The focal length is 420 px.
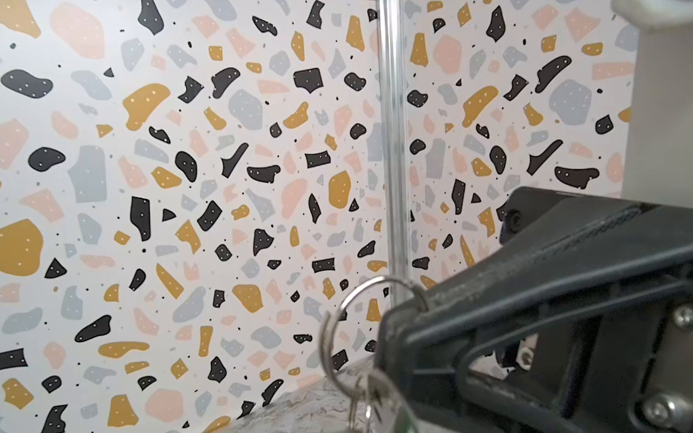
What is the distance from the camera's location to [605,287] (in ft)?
0.284

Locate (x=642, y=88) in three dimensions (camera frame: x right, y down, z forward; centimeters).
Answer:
(7.6, -3.0, 11.5)

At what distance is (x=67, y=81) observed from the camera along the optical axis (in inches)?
21.52

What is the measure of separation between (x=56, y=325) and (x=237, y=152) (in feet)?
1.135

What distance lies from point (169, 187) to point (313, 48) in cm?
33.4

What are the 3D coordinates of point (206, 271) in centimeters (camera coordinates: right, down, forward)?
(-22.6, 8.6, 66.1)

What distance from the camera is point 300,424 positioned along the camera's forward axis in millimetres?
645

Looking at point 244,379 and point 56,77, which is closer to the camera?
point 56,77

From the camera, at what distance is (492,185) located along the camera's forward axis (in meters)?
0.719

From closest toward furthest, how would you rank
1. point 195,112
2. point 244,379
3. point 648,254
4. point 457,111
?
point 648,254
point 195,112
point 244,379
point 457,111

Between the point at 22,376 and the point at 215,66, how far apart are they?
0.483m

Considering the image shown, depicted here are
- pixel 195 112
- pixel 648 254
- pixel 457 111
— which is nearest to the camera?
pixel 648 254

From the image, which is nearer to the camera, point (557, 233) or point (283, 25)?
point (557, 233)

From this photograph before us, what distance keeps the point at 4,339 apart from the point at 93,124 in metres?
0.281

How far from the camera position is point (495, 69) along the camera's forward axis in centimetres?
69.5

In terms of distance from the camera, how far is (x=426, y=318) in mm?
81

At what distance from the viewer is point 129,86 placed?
589 mm

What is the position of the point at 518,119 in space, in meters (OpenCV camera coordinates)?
(0.263, -0.133, 0.672)

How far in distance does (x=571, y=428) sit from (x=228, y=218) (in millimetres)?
641

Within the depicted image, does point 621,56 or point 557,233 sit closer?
point 557,233

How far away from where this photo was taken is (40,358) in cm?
52.9

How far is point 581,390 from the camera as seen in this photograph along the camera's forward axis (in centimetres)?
10.0

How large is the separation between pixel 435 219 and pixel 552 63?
308 mm
